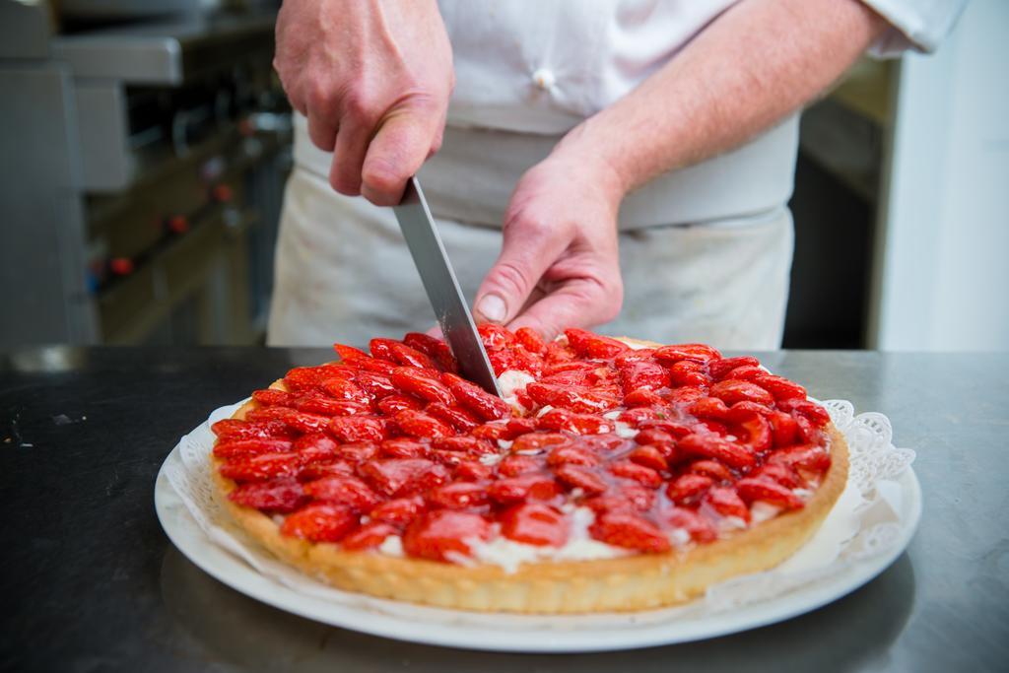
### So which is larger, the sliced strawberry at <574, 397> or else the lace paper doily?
The lace paper doily

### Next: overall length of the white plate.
Roughly 12.1 in

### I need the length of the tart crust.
Roughly 9.9 in

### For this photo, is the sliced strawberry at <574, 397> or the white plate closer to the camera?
The white plate

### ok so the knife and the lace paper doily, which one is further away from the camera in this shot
The knife

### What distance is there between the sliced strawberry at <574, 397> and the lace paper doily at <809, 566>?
Roughly 6.9 in

